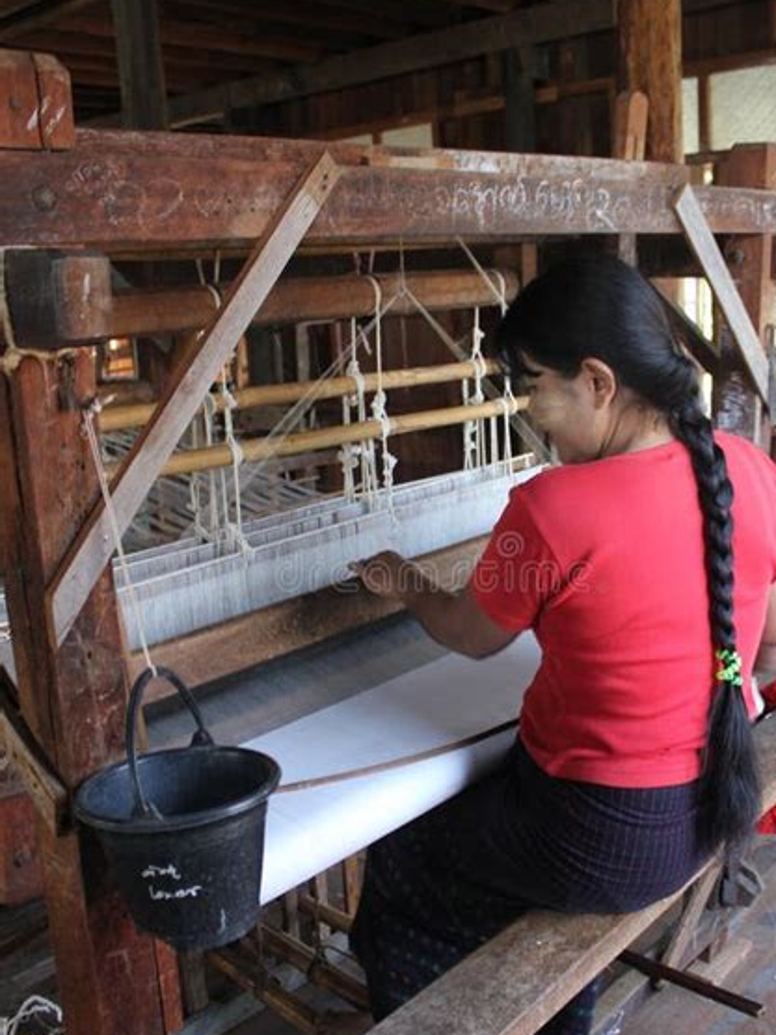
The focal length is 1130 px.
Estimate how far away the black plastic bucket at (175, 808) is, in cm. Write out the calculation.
Opposite edges: (175, 674), (177, 950)
Actual size ≈ 31.6 cm
Apparent size = √((177 − 175)² + (950 − 674)²) = 276 px
Depth = focal length × actual size / apparent size = 1130 × 31.6 / 276 = 129.4 cm
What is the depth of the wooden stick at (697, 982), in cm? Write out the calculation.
Opposite edges: (617, 960), (762, 1013)
Actual size ≈ 33.9 cm
Apparent size = √((762 − 617)² + (1013 − 960)²) = 154 px
Depth = focal length × actual size / apparent size = 1130 × 33.9 / 154 = 248.7 cm
